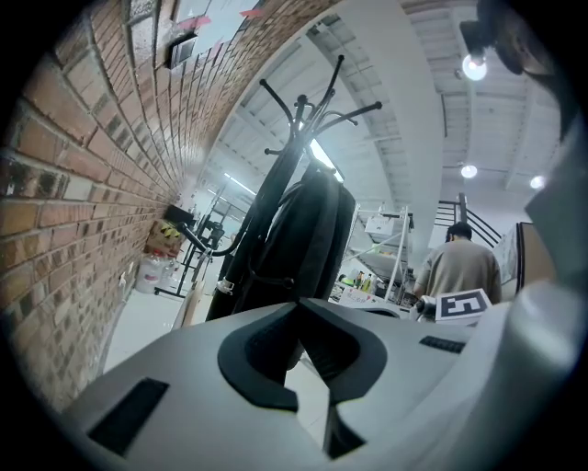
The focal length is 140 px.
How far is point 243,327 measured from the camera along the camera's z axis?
0.064m

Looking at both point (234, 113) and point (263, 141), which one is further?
point (263, 141)

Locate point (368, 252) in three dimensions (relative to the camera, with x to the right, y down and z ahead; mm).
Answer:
(792, 199, 1379)

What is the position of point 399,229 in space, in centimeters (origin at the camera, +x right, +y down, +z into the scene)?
(113.0, -4.8, 130.0)

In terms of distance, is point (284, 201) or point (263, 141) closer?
point (284, 201)

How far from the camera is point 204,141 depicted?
4.151ft

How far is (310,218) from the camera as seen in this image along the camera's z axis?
0.234m

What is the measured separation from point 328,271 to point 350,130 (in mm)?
1961

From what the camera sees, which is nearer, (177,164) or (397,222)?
(177,164)

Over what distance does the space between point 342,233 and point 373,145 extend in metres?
1.968

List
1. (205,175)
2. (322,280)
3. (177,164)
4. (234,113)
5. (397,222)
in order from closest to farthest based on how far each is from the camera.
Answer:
1. (322,280)
2. (177,164)
3. (397,222)
4. (234,113)
5. (205,175)

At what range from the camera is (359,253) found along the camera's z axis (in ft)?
4.546

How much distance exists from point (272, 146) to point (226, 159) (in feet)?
5.158

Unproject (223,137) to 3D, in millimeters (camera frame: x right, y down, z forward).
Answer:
(-1487, -2016, 2367)

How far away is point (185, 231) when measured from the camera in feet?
0.742

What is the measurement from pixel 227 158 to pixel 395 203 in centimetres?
384.5

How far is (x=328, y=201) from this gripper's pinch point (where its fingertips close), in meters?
0.165

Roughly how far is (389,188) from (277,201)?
2.477 m

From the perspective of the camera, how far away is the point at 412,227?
5.469 feet

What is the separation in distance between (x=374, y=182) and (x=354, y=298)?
1907 millimetres

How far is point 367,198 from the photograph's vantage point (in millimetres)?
2571

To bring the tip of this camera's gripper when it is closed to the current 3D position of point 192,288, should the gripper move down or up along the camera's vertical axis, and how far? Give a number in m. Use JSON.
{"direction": "down", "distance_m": 0.054}

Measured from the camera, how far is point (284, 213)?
0.269m

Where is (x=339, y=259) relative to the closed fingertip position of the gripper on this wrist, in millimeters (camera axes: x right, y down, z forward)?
(66, -10, 112)

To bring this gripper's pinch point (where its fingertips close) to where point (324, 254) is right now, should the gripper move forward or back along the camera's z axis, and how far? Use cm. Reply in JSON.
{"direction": "forward", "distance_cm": 10.3}

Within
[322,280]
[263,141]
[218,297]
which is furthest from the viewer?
[263,141]

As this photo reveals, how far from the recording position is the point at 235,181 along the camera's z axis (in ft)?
11.256
